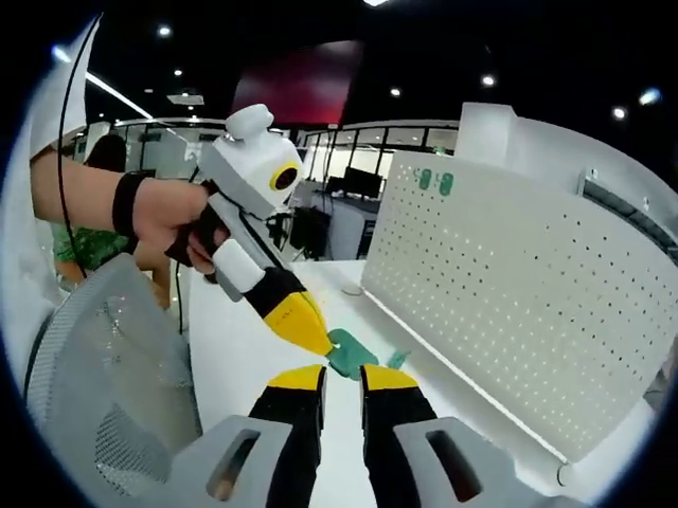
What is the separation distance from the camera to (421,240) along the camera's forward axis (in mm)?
437

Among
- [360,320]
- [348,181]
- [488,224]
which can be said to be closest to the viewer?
[488,224]

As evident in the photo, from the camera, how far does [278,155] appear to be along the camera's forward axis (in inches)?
5.70

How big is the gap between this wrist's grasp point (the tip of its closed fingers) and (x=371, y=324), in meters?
0.352

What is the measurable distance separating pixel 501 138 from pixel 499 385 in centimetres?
272.1

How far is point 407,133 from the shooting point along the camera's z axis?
377.8 cm

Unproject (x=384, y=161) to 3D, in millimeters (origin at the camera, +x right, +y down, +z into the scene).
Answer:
(863, -2116, 4324)

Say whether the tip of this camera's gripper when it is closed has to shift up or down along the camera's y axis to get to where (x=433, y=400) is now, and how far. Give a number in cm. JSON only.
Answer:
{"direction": "down", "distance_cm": 17.0}

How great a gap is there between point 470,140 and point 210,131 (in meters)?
6.001

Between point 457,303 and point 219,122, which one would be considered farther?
point 219,122

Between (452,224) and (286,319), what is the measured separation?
353 millimetres

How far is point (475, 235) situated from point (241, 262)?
36.1 cm

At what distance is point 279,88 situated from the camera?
0.605 metres

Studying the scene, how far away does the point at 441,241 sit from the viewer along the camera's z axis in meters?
0.396

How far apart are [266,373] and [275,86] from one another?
88.2 cm

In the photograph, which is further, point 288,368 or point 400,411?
point 288,368

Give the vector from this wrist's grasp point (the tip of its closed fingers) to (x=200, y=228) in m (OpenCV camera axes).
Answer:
(-0.111, -0.079, 0.005)

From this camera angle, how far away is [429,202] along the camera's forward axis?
41.2 cm

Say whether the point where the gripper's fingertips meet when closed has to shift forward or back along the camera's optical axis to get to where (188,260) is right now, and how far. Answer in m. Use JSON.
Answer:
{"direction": "forward", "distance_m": 0.037}

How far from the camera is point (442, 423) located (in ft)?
0.169

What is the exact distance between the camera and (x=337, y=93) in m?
0.530

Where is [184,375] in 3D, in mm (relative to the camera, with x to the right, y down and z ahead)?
(-231, 166, 236)

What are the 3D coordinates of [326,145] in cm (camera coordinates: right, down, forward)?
(-44.3, -321.2, 557.6)

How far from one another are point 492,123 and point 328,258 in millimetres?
2694

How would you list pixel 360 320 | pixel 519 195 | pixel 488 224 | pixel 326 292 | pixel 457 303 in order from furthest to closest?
pixel 326 292 > pixel 360 320 > pixel 457 303 > pixel 488 224 > pixel 519 195

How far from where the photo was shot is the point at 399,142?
395.5 centimetres

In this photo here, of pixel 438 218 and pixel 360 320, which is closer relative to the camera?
pixel 438 218
